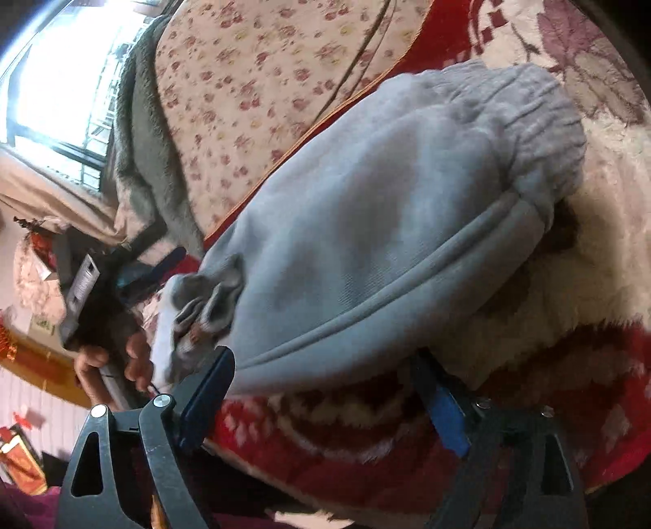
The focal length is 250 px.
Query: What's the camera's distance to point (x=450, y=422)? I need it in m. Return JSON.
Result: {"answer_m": 0.070}
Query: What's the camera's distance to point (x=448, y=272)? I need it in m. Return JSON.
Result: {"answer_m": 0.066}
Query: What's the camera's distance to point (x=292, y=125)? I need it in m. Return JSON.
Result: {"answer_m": 0.419}
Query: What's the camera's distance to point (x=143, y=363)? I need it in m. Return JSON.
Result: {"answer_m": 0.197}
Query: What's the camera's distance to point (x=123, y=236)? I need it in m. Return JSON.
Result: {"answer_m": 0.876}
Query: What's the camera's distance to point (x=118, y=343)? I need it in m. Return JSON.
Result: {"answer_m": 0.181}
